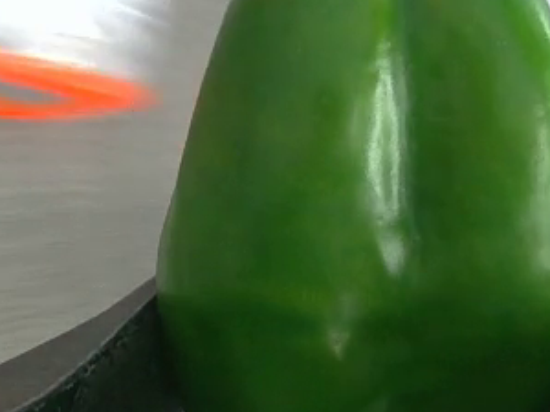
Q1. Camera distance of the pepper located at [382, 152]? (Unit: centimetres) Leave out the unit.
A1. 9.7

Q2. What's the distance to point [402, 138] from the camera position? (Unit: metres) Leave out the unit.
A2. 0.099

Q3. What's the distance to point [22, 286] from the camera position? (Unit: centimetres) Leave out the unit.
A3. 37.0

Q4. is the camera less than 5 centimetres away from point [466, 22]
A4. Nope.

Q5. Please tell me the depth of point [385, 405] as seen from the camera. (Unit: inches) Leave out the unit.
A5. 4.0

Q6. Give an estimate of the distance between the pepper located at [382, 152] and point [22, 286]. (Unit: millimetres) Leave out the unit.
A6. 307

